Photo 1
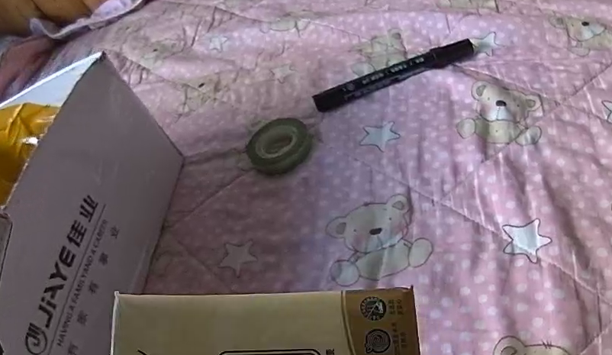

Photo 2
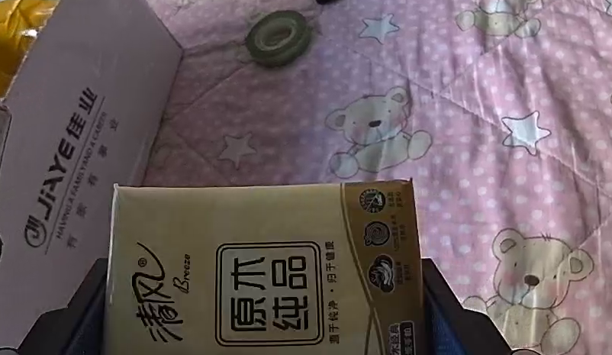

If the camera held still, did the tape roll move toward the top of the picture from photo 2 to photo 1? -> no
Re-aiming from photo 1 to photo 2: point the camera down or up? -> down
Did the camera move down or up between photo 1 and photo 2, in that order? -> down
